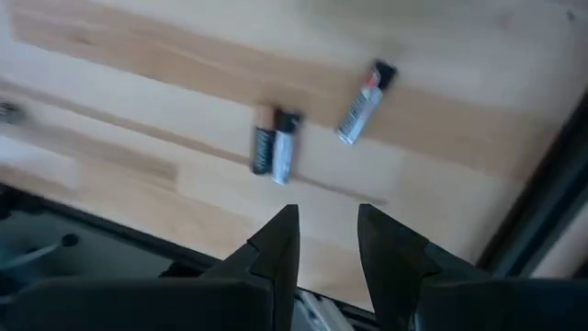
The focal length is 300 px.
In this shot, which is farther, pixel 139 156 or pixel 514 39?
pixel 139 156

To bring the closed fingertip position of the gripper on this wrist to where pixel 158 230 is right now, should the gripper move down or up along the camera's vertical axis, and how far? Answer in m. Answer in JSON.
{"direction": "down", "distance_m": 0.037}

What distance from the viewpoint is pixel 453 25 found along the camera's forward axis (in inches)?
6.08

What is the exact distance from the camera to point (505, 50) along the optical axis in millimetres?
154

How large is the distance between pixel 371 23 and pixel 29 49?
0.25m

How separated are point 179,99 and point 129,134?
0.189 feet

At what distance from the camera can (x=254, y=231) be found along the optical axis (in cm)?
24.2

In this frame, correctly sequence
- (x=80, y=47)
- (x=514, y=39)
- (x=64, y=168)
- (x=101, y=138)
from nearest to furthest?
(x=514, y=39), (x=80, y=47), (x=101, y=138), (x=64, y=168)

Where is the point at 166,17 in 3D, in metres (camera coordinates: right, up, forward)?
(-0.083, 0.095, 0.186)

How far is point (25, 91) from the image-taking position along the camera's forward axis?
0.773 feet

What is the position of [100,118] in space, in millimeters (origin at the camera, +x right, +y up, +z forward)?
(-154, 39, 230)

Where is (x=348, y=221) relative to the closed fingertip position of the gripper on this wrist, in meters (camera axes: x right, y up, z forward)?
(0.027, -0.020, 0.109)

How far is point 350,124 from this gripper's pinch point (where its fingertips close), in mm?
90

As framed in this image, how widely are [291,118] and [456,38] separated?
10.0 cm

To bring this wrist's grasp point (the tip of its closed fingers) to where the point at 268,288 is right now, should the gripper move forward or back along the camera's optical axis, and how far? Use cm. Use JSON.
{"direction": "back", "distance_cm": 5.3}

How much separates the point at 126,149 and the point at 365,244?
21.8 cm

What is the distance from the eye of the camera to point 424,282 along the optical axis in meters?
0.06

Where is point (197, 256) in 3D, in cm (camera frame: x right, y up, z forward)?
(-9.0, -8.0, 26.8)

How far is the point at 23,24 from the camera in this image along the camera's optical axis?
211mm

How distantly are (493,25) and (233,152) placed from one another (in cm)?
17.2

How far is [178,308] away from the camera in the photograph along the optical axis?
0.04m

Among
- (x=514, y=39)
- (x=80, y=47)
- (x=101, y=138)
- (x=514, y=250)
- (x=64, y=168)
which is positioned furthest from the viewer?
(x=64, y=168)

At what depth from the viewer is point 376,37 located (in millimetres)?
165

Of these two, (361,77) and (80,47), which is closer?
(361,77)

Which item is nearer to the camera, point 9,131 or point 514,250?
point 514,250

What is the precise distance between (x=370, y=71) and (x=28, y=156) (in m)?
0.30

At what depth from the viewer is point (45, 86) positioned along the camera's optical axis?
230mm
